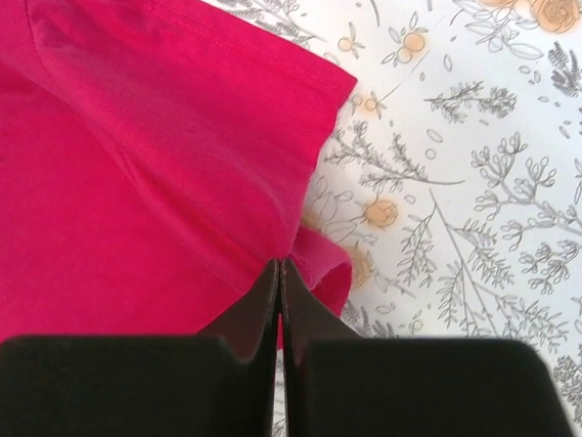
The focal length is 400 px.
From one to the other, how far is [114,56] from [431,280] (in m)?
0.24

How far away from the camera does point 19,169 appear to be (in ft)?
0.82

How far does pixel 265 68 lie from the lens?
0.24m

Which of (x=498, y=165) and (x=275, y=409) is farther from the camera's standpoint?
(x=498, y=165)

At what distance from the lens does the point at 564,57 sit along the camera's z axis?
24.6cm

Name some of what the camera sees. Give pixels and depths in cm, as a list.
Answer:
- shirt [131,162]: 22.5 cm

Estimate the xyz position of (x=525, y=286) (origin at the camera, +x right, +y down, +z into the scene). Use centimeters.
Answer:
(14.6, 4.2, 25.1)

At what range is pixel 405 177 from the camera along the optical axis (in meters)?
0.25

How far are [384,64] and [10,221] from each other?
0.26 metres

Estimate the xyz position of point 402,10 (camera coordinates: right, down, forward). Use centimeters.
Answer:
(6.8, -12.8, 24.6)

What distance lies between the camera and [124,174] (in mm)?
247

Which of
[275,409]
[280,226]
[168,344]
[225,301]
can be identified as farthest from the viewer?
[225,301]

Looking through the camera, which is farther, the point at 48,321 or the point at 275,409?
the point at 48,321

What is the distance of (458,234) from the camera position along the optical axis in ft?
0.82

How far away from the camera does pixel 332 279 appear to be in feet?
0.77

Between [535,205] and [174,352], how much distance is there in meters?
0.27

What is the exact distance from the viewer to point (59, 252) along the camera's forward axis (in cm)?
25.0

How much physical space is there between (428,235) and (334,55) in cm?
12.5
